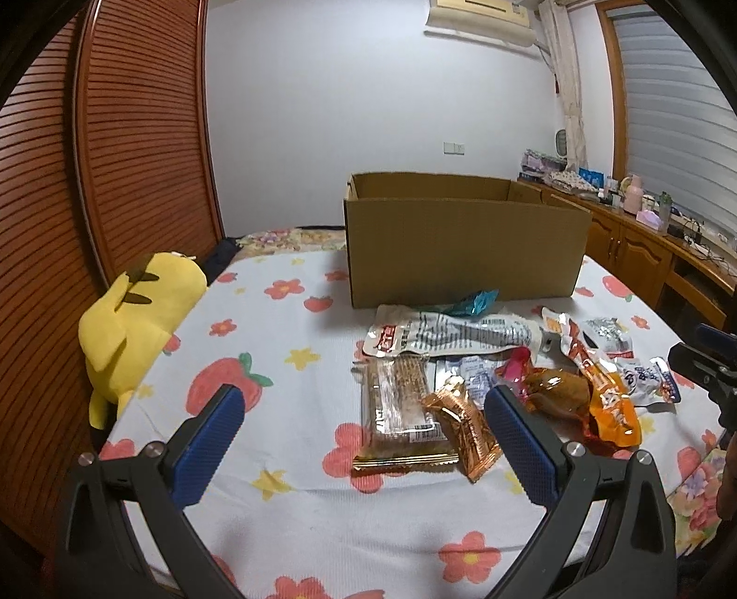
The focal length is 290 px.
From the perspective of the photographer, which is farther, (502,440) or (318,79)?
(318,79)

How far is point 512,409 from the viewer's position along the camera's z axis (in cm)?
8.5

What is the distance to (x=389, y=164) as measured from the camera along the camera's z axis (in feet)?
6.379

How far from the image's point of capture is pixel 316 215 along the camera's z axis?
211.0 centimetres

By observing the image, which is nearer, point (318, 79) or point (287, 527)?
point (287, 527)

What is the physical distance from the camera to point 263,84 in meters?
1.533

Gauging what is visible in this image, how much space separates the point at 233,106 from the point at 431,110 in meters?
1.461

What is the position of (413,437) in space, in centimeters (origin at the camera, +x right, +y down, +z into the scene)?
(2.7, 8.3, 15.8)

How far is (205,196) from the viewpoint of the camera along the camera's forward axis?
1019 millimetres

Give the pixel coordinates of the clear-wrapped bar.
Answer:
(401, 415)

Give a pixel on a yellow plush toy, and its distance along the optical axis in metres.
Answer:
(135, 322), 0.449 metres

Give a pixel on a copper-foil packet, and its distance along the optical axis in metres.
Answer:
(466, 429), 0.159 metres

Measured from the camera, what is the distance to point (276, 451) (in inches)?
6.58

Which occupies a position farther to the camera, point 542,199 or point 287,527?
point 542,199

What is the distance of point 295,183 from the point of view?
1.963 meters

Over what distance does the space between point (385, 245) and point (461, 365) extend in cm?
13.4

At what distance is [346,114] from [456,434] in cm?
210.7

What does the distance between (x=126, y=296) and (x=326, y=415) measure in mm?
588

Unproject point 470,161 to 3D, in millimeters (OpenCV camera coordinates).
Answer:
(792, -1071, 1936)

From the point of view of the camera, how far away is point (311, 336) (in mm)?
278
